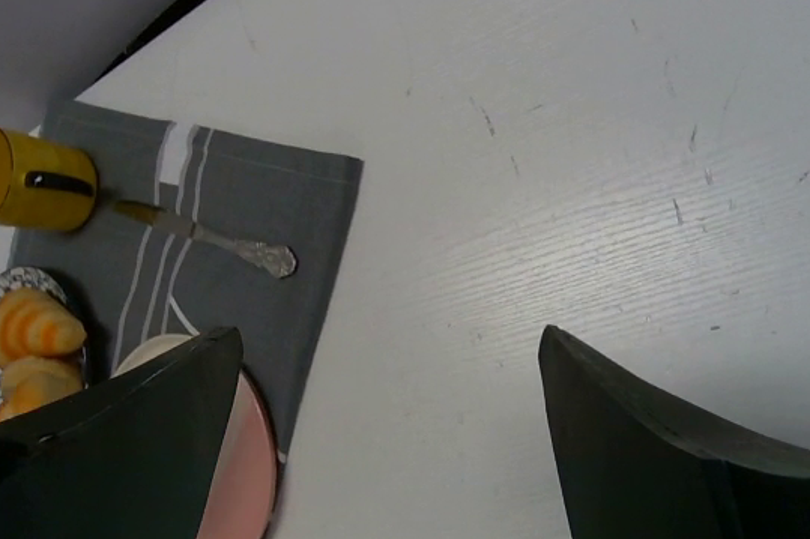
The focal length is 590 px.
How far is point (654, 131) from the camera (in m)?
0.347
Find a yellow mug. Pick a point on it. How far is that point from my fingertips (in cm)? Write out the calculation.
Where the fingertips would meet: pixel (388, 343), depth ≈ 14.9 cm
Yellow mug: pixel (27, 182), depth ≈ 50.9 cm
Forward = object depth - fingertip depth = 50.9 - 14.9 = 36.0 cm
Right of the fingertips ≈ -33.1 cm
Down from the fingertips ≈ -10.0 cm
Straight-line distance = √(forward² + right² + down²) = √(36.0² + (-33.1)² + (-10.0)²) = 49.9 cm
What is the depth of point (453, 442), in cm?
39.1
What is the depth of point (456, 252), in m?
0.400
